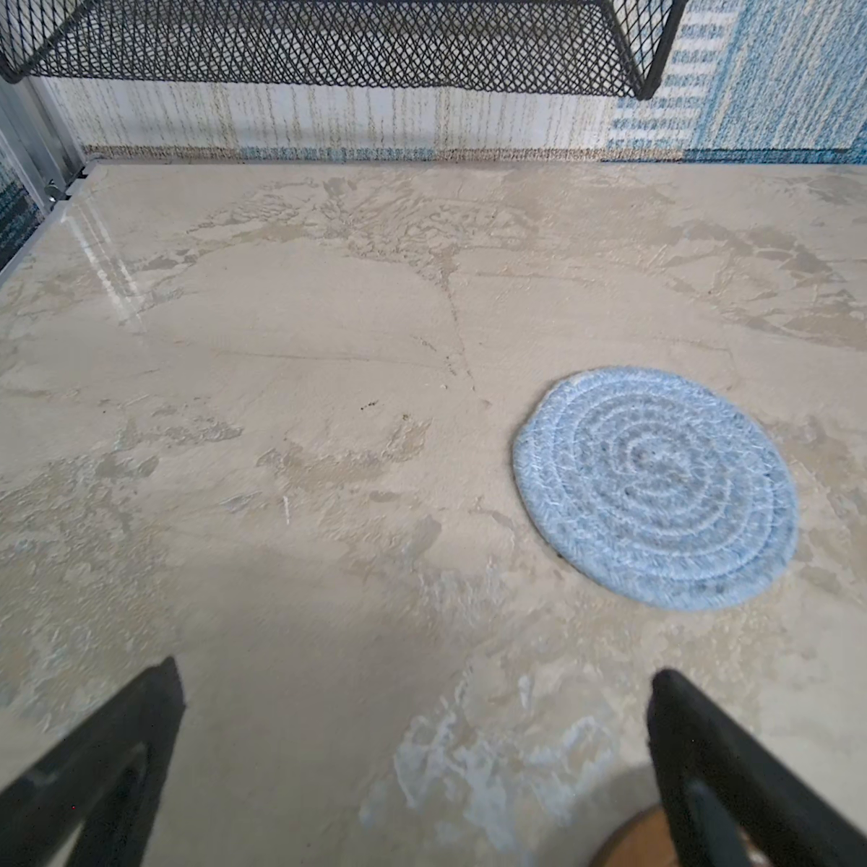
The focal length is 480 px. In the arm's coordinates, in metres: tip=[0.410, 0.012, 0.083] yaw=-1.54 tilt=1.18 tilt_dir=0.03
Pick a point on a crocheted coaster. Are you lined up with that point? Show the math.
Crocheted coaster: pixel (654, 486)
Where the gripper would land if lowered straight down: (409, 757)
Error right in the picture ≈ 0.098 m
Error up in the picture ≈ 0.081 m
Picture right, in the arm's axes = (cos(yaw), sin(yaw)) = (cos(-1.54), sin(-1.54)) = (0.031, -1.000)
Picture up, in the arm's axes = (-sin(yaw), cos(yaw)) = (1.000, 0.031)
Move = error right × picture right + error up × picture up = 0.098 × (0.031, -1.000) + 0.081 × (1.000, 0.031) = (0.084, -0.095) m
Goal = tip + move = (0.410, 0.012) + (0.084, -0.095) = (0.494, -0.083) m
Length of the move = √(0.084² + (-0.095)²) = 0.127 m
Lined up (within 0.02 m)? 0.127 ≥ 0.02, so no
